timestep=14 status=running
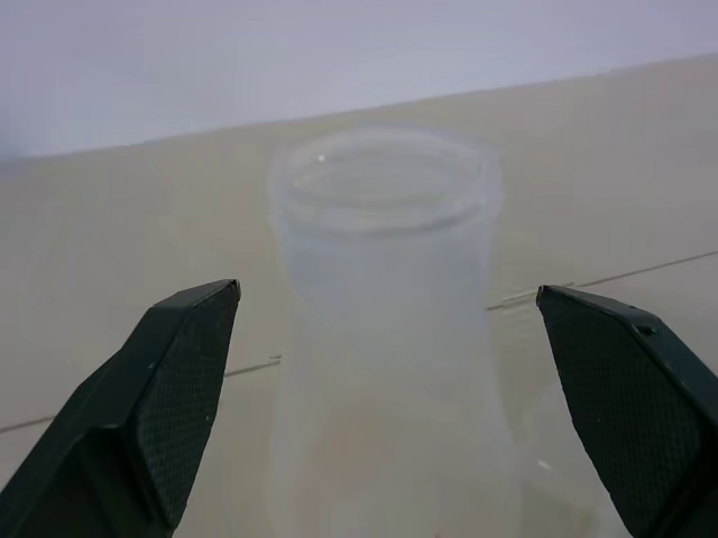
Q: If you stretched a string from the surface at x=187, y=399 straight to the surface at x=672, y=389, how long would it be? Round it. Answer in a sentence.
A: My estimate is 7 cm.
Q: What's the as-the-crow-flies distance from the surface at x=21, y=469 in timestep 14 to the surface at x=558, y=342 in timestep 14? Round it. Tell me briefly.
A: Around 9 cm, point to point.
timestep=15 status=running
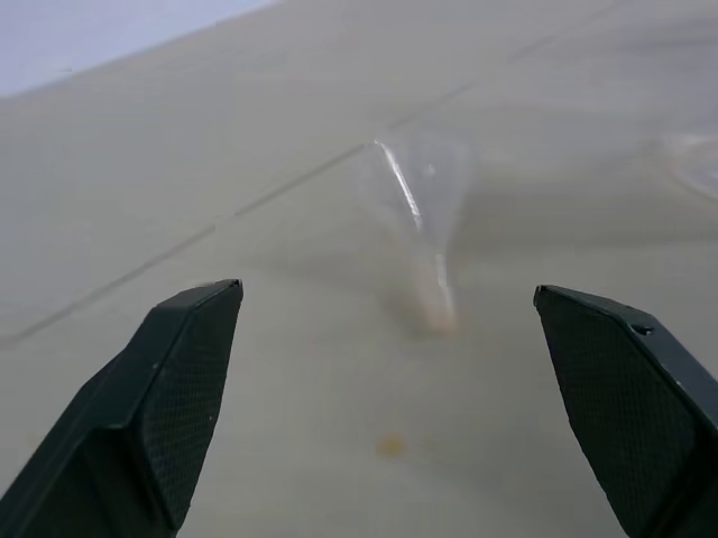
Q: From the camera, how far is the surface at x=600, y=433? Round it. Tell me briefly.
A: Roughly 8 cm.
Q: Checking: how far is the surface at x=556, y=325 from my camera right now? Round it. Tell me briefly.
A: Close to 10 cm.
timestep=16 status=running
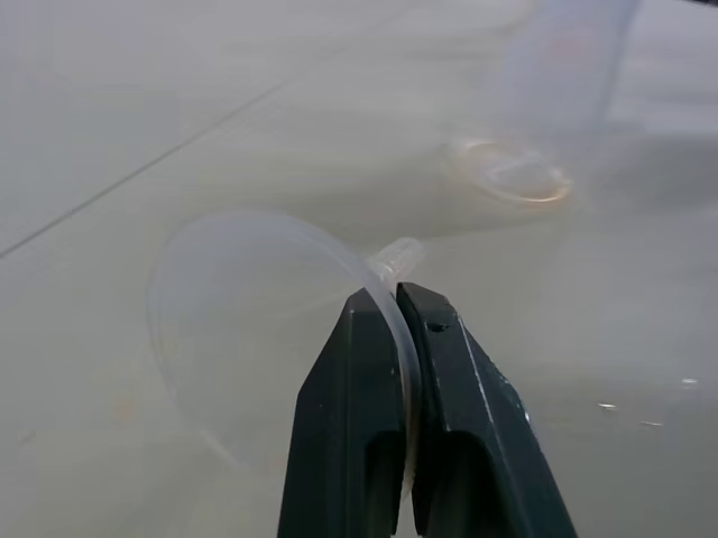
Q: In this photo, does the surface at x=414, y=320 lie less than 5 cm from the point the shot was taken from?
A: no
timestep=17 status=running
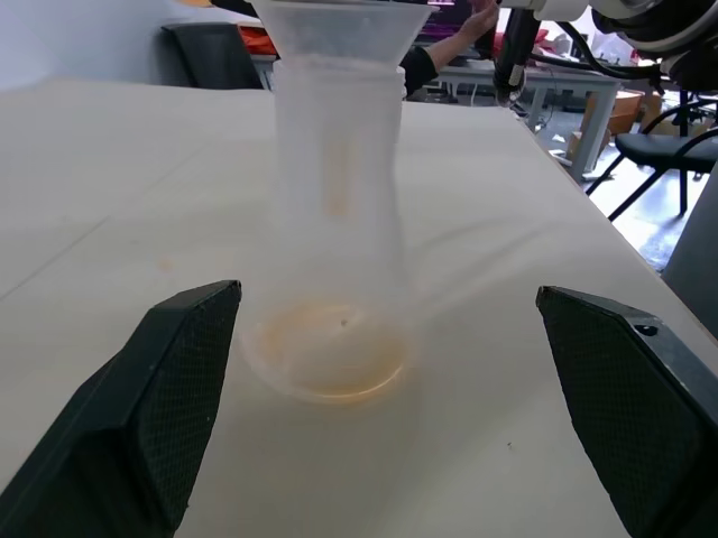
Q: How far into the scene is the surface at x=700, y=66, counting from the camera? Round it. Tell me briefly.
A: Roughly 32 cm from the viewpoint.
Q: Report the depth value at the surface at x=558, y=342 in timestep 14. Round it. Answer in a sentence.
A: Its depth is about 9 cm.
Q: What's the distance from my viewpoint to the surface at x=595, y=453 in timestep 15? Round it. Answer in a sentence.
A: It's 8 cm away.
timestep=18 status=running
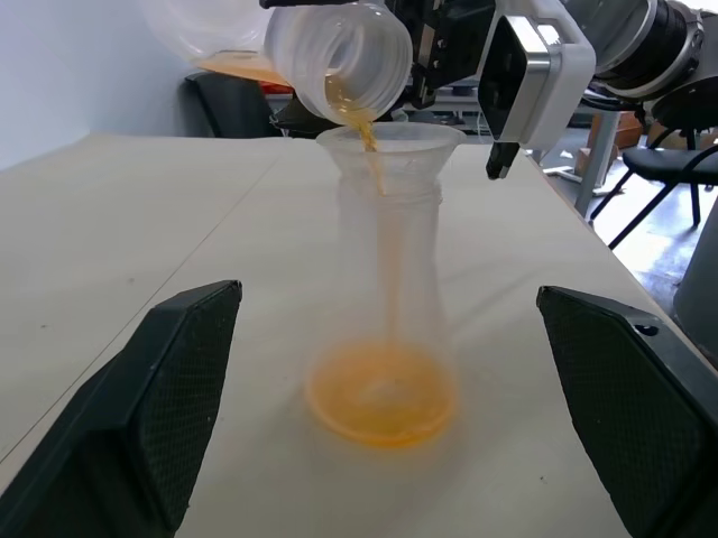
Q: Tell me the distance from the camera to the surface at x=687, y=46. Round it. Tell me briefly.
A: 27 cm or so.
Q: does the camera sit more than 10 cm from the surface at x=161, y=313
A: no
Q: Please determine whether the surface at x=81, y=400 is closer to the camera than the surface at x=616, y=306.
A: yes
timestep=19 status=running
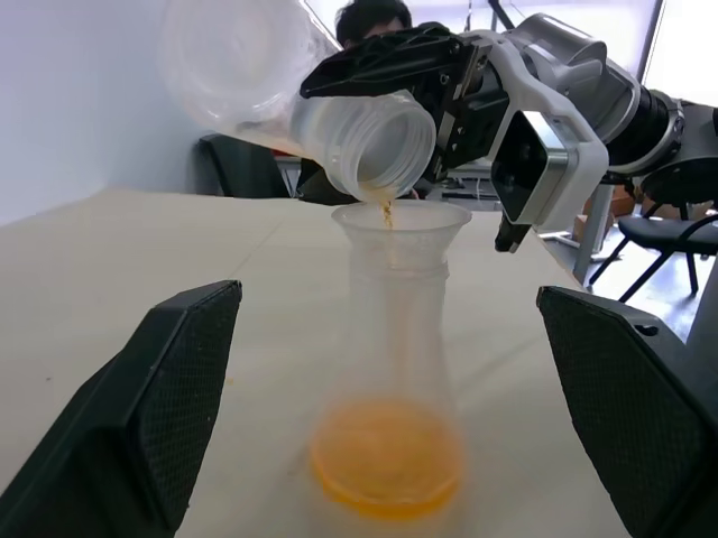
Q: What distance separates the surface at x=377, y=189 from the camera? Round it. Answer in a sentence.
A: It's 20 cm away.
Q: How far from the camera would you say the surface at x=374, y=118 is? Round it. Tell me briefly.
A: Close to 18 cm.
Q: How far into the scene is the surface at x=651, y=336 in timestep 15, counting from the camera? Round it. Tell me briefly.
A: About 7 cm from the camera.
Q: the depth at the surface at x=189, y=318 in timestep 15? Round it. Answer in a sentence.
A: The surface at x=189, y=318 in timestep 15 sits about 7 cm away.
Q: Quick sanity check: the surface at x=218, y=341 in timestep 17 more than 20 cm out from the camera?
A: no
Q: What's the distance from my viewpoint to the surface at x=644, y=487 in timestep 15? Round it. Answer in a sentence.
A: The camera is 7 cm from the surface at x=644, y=487 in timestep 15.
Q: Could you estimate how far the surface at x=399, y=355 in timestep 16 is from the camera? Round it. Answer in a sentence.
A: It's 7 cm away.
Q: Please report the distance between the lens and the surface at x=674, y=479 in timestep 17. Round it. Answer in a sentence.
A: I'd estimate 6 cm.
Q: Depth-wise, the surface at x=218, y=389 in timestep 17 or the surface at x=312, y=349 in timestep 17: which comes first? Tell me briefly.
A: Should be the surface at x=218, y=389 in timestep 17.
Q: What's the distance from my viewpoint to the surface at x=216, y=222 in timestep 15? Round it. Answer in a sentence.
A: The depth is 26 cm.
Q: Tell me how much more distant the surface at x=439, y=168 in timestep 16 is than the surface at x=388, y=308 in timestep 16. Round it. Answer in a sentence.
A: My estimate is 19 cm.
